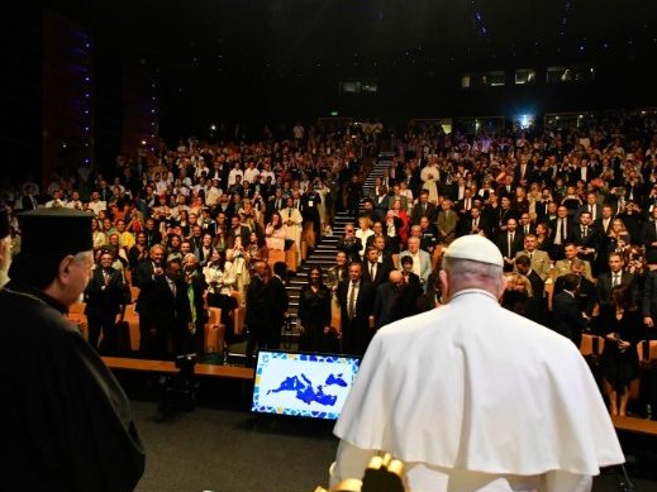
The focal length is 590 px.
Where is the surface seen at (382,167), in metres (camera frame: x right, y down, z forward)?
(1.59, -2.31, 17.51)

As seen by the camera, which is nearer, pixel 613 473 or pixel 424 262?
pixel 613 473

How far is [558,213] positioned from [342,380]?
566 centimetres

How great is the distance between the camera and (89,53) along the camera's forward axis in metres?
17.6

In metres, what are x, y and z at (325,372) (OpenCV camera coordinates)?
(-0.03, 1.22, 5.72)

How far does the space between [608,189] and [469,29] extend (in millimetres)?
11804

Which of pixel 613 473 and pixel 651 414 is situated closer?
pixel 613 473

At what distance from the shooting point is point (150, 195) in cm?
1467

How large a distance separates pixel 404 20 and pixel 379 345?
831 inches

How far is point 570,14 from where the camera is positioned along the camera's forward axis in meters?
19.4

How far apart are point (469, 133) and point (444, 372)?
20.8m

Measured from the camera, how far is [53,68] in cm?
1619

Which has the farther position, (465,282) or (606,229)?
(606,229)

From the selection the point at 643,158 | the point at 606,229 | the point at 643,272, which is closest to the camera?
the point at 643,272

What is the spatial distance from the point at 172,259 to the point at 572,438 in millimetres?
6930

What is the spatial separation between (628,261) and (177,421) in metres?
6.08

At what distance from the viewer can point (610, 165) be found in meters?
12.6

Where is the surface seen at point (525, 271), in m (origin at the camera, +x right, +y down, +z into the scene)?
(2.48, 0.32, 7.56)

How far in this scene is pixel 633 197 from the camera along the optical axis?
36.4 feet

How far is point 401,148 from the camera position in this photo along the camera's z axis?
53.4 ft

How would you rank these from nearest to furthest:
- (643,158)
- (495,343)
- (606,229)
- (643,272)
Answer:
(495,343) → (643,272) → (606,229) → (643,158)

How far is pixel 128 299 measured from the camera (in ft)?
27.6

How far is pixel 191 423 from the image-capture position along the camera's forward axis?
20.1 feet
